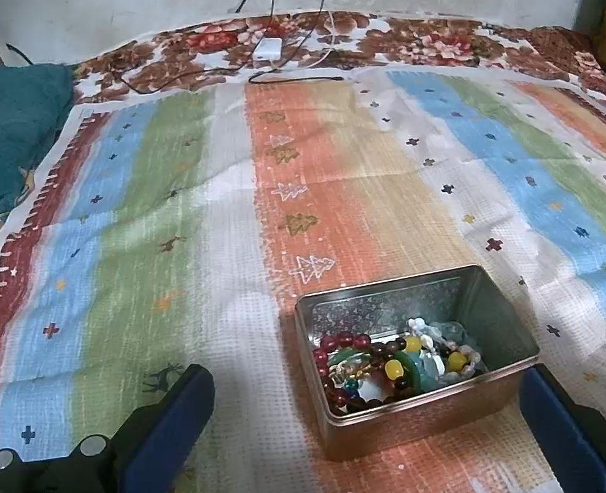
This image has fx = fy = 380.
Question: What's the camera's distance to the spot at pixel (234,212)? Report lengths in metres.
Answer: around 0.426 m

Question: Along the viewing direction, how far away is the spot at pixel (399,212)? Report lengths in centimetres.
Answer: around 41.5 cm

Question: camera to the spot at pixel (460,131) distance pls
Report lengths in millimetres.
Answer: around 549 mm

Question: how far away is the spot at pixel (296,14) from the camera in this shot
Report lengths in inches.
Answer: around 37.9 in

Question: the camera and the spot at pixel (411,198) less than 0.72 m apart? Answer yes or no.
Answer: yes

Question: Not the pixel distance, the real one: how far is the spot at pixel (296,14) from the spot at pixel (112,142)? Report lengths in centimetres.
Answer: around 68.5 cm

